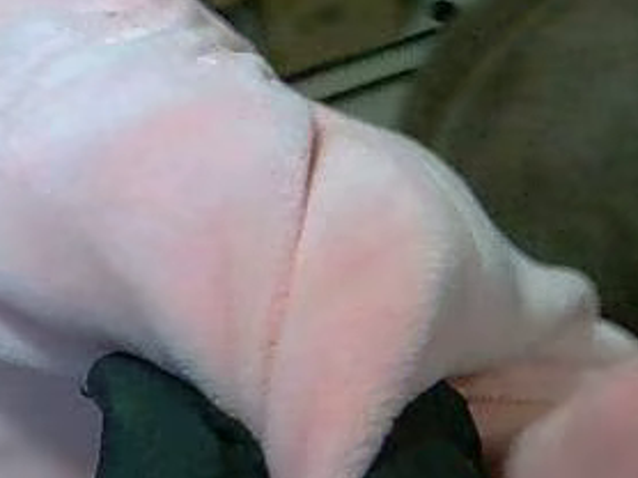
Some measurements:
From the lens, the spot at pixel 629,88 is about 68.0 cm away.
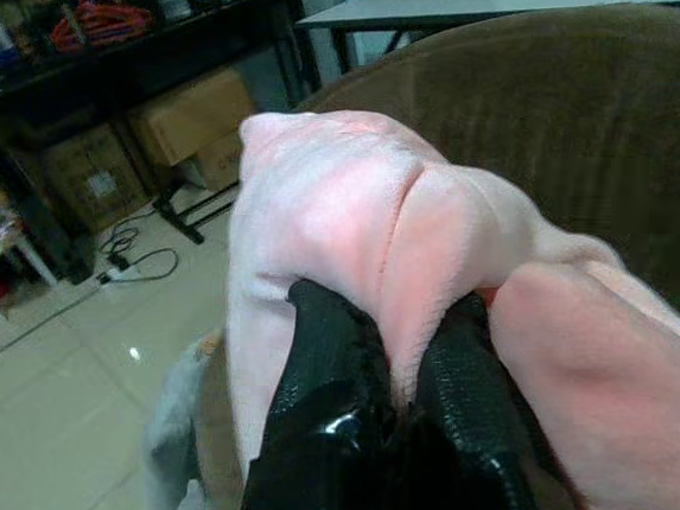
From the lens, the spot at pixel 487,249 is about 7.4 cm away.
